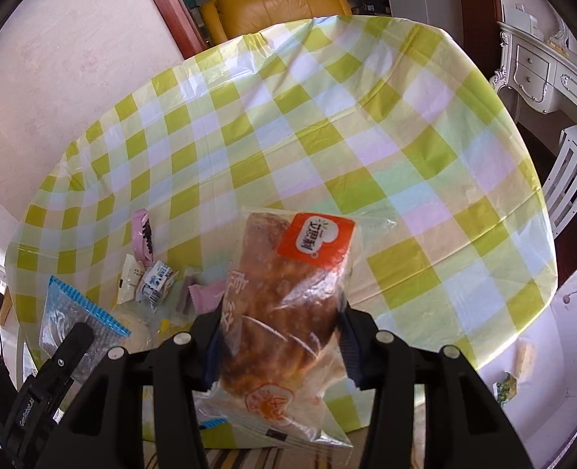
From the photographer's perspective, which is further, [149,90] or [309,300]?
[149,90]

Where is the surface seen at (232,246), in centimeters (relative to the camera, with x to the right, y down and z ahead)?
(-6.5, 1.4, 26.8)

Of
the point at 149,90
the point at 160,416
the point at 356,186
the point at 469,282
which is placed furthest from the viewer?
the point at 149,90

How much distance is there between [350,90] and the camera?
0.320m

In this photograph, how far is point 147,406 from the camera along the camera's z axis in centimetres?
17.9

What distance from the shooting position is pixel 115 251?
0.334 meters

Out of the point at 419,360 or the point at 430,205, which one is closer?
the point at 419,360

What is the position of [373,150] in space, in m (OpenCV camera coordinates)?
(0.111, -0.110, 0.281)

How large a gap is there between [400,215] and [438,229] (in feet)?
0.148

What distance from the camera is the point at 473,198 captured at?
20.5cm

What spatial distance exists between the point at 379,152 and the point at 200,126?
1.117ft

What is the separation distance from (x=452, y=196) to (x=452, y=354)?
0.221 metres

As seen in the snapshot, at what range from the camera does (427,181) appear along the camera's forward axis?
23.8cm

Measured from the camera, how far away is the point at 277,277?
90 millimetres

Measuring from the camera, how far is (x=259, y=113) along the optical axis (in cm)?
38.2

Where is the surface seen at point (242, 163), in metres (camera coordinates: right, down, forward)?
(-0.071, -0.109, 0.346)

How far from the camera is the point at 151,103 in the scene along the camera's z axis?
15.93 inches

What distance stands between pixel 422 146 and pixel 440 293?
184 millimetres

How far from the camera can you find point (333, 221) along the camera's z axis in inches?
3.74

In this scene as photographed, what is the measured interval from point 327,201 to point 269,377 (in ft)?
0.706

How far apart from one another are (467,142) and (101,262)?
23.61 inches

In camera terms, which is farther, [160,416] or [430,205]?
[430,205]

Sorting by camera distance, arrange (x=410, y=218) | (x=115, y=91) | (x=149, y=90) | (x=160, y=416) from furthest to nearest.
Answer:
(x=115, y=91)
(x=149, y=90)
(x=410, y=218)
(x=160, y=416)
